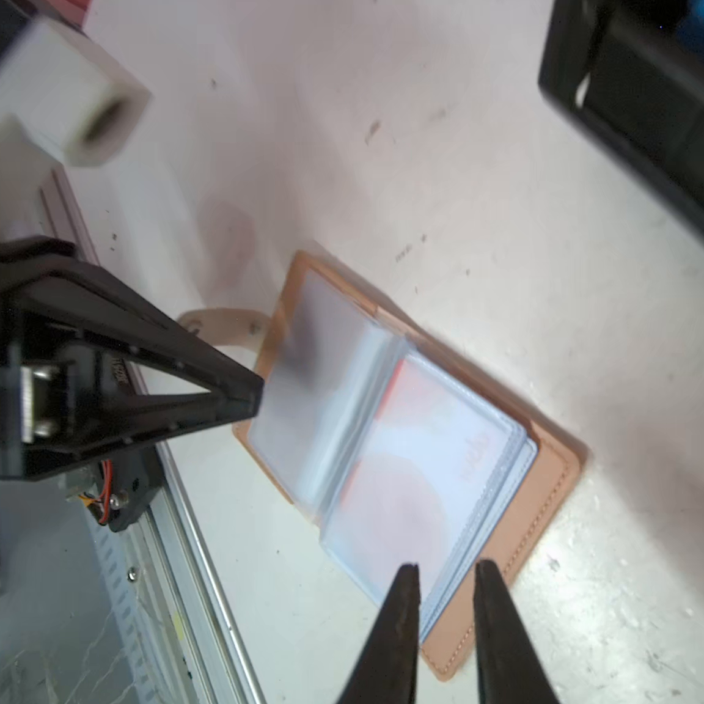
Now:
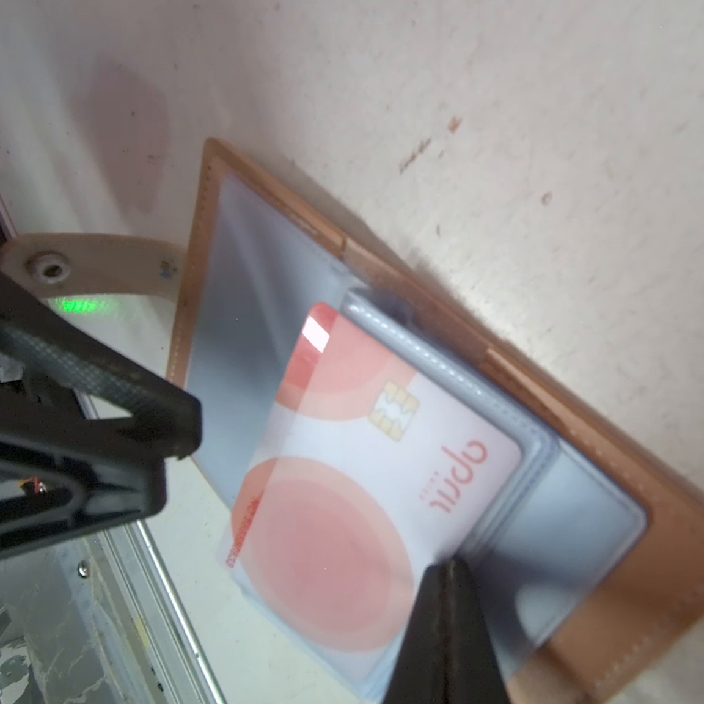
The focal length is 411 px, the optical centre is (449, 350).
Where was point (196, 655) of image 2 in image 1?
[229, 628]
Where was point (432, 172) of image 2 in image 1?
[413, 261]
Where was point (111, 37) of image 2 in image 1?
[222, 186]
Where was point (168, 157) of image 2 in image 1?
[254, 255]
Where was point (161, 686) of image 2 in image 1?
[191, 674]
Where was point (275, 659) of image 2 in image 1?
[299, 607]
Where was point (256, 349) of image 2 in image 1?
[307, 365]
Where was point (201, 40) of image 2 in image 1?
[284, 192]
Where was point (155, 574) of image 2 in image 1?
[200, 564]
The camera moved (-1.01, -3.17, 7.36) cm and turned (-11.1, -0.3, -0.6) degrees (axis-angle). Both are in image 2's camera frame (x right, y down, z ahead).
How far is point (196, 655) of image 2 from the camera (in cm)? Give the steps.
Match in image 1: (229, 628)
Lens distortion: small, but non-square pixels can throw off triangulation
Depth ≈ 19.4 cm
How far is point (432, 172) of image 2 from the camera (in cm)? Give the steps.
Match in image 1: (413, 261)
Lens distortion: small, but non-square pixels can throw off triangulation
Depth ≈ 8.8 cm
